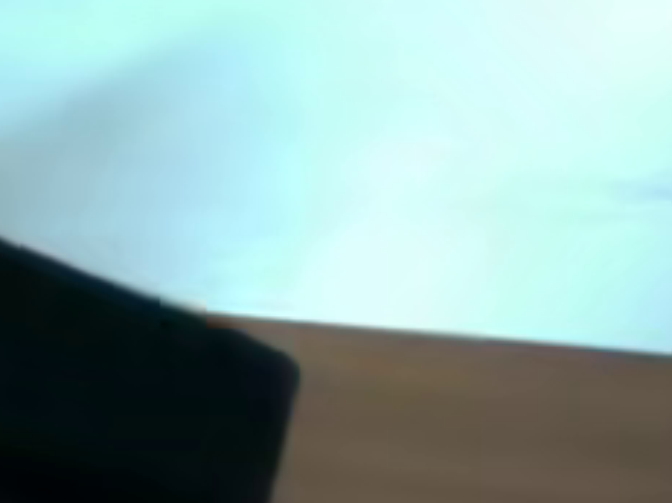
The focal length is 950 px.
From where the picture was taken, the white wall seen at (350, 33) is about 19 in away.
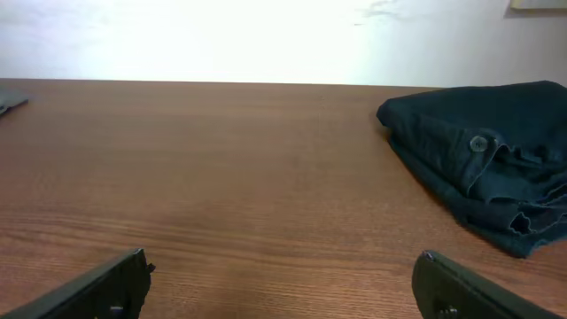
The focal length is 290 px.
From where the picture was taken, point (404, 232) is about 11 in away.
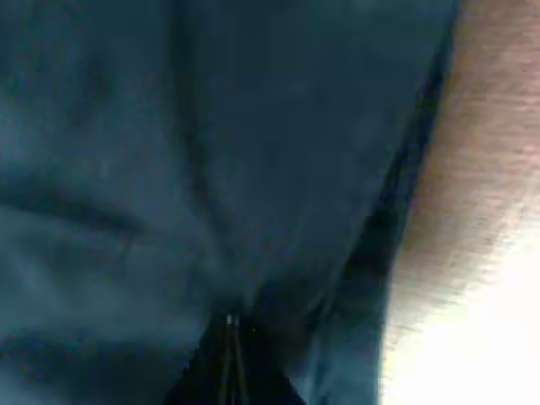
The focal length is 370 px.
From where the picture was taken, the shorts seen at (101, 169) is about 4 in away.
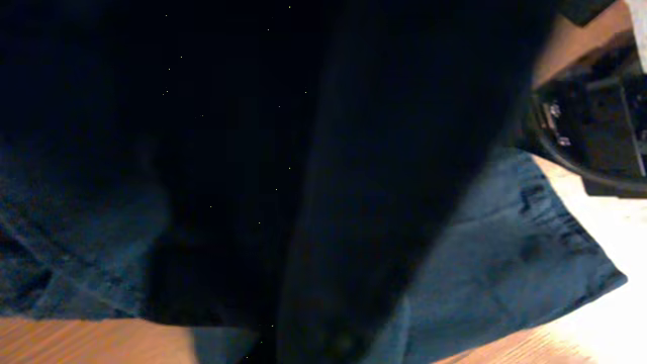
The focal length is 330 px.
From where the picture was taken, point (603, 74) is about 6 in away.
